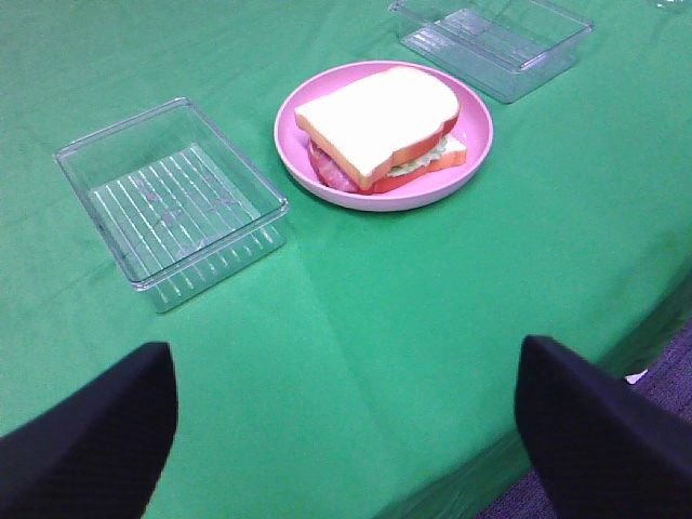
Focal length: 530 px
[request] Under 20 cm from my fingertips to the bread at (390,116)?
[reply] No.
